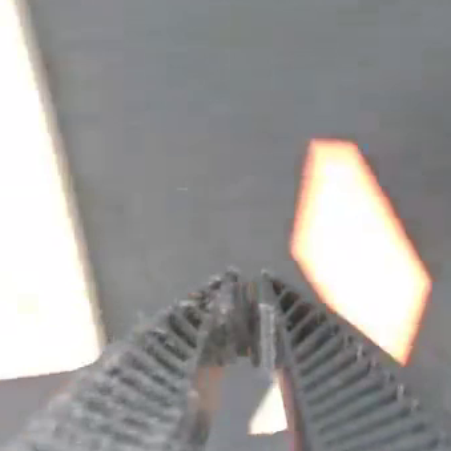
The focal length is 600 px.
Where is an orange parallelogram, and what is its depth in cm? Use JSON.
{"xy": [359, 248], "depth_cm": 19.1}
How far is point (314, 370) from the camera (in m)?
0.10
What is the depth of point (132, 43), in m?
0.18
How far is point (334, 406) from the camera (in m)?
0.09
